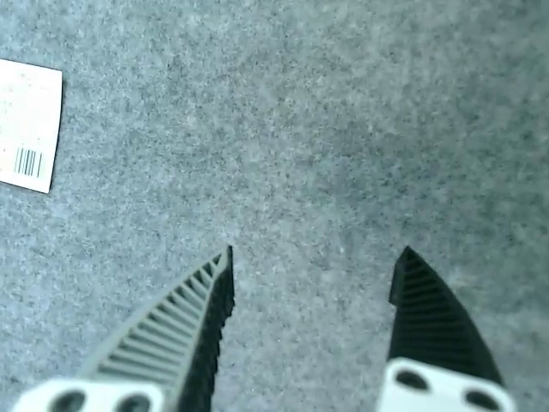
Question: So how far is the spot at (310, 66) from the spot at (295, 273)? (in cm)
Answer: ~9.2 centimetres

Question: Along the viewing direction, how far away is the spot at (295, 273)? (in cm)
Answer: ~17.9 centimetres

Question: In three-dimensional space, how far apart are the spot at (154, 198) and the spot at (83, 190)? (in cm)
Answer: ~4.0 centimetres

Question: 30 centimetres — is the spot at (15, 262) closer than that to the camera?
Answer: yes

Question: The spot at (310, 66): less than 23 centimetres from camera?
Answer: yes

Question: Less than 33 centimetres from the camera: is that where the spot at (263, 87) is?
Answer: yes

